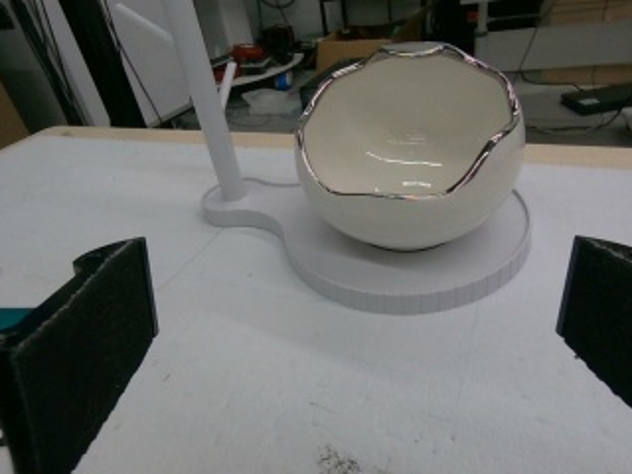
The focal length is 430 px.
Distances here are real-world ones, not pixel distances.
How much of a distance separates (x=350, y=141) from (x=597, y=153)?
24.6 cm

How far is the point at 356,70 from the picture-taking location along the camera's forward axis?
0.281 meters

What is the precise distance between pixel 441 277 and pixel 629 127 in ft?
5.839

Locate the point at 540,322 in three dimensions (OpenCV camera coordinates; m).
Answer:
(0.119, 0.046, 0.229)

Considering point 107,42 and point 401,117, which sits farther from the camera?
point 107,42

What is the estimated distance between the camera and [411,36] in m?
2.545

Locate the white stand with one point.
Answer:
(405, 275)

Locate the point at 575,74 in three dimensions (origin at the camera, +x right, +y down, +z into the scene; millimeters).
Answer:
(1234, -775, 2044)

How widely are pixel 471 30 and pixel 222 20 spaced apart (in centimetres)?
167.9

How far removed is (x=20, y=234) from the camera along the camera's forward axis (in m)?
0.396

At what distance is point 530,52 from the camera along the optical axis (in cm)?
161.3

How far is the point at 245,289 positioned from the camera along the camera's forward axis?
0.283 meters

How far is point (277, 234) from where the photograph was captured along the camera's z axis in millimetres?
322

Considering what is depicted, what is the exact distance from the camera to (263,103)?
2.723 m

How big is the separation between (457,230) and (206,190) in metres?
0.252

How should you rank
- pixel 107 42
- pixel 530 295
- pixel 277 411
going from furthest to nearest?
pixel 107 42, pixel 530 295, pixel 277 411

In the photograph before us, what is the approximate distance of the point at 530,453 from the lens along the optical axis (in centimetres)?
17.6

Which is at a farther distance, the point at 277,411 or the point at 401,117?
the point at 401,117
